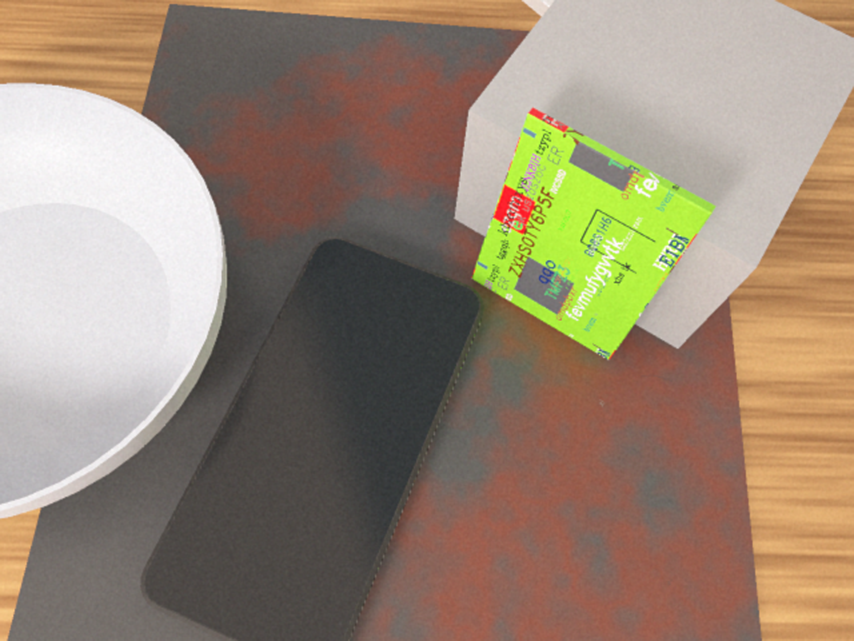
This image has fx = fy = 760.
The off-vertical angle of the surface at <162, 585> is 90°.
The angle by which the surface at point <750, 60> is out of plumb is 90°.
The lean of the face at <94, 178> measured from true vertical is 53°.
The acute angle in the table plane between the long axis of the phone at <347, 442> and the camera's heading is 17°.
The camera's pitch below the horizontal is 67°.
